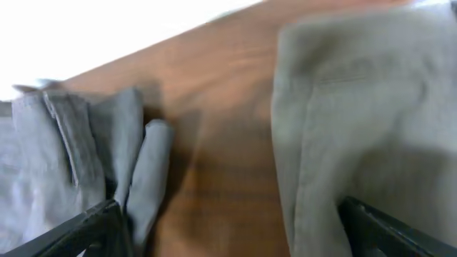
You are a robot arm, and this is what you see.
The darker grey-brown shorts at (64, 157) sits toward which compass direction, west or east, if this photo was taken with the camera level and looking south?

East.

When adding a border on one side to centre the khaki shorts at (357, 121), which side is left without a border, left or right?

Left.

